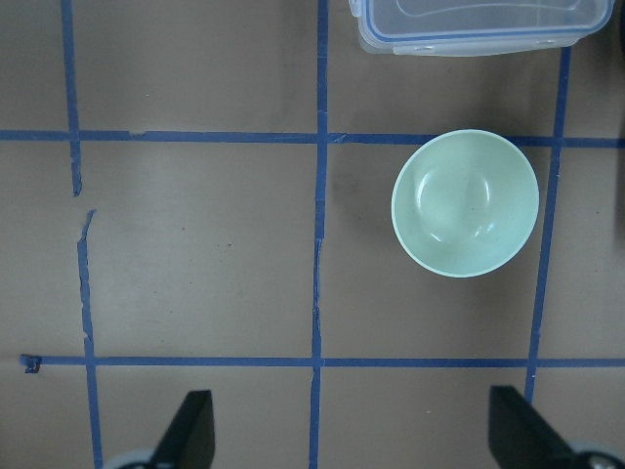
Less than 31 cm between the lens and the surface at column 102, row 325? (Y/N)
N

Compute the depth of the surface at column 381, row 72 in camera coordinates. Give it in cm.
44.3 cm

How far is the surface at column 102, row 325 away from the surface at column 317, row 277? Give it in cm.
23.6 cm

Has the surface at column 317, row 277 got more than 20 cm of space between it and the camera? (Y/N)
Y

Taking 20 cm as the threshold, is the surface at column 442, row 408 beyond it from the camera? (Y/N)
Y

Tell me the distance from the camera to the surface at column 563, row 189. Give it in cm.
46.6 cm

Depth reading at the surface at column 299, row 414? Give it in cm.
50.7 cm

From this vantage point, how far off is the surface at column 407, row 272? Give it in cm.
48.0 cm

